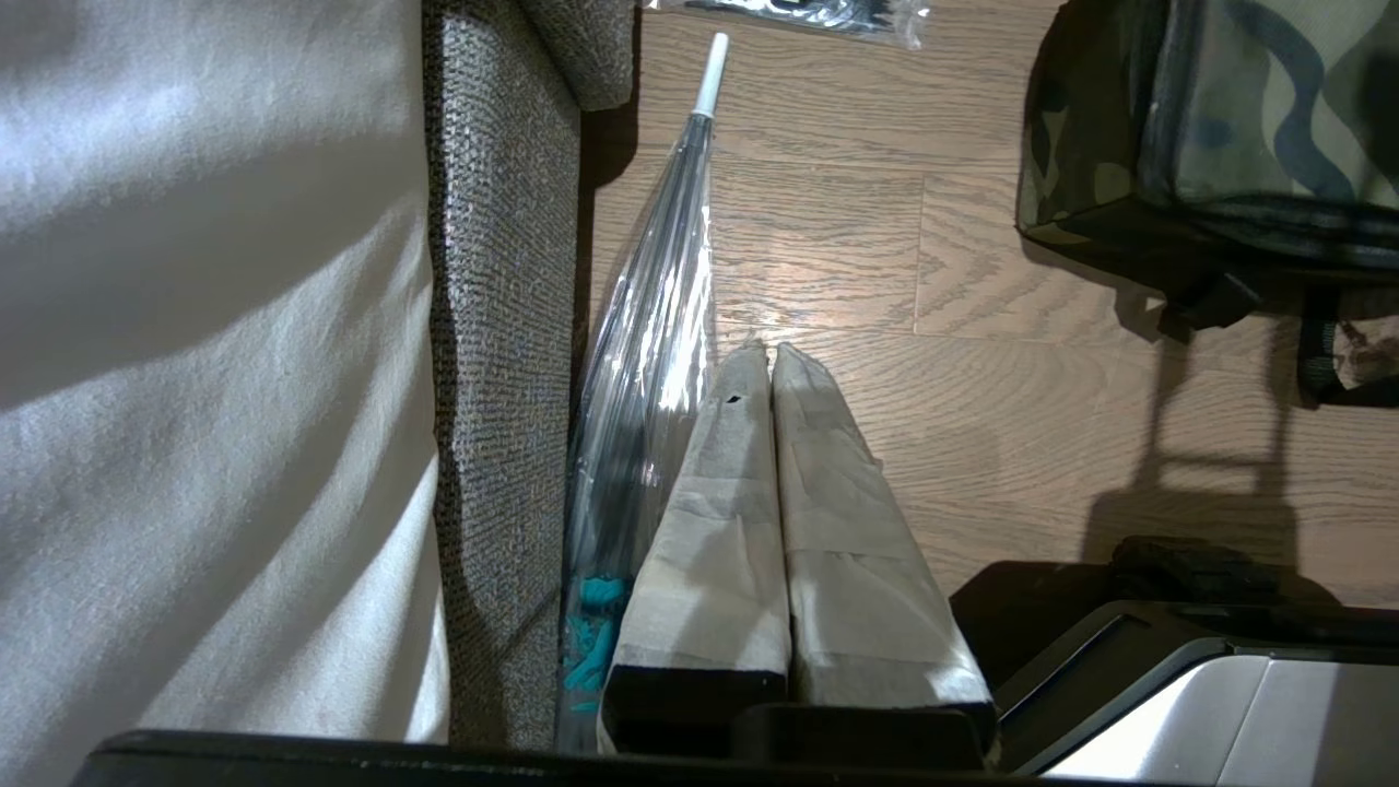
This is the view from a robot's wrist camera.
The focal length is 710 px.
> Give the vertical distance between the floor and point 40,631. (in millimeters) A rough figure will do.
483 mm
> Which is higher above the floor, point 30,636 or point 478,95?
point 30,636
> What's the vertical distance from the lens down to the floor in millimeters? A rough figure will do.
583 mm
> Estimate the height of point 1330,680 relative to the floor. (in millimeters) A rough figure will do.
261 mm
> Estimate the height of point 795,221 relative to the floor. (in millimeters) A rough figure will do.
0 mm
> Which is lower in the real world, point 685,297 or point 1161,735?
point 685,297
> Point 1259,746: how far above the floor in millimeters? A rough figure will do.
264 mm
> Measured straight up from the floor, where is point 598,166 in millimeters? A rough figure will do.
0 mm
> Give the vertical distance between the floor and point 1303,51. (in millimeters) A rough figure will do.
185 mm
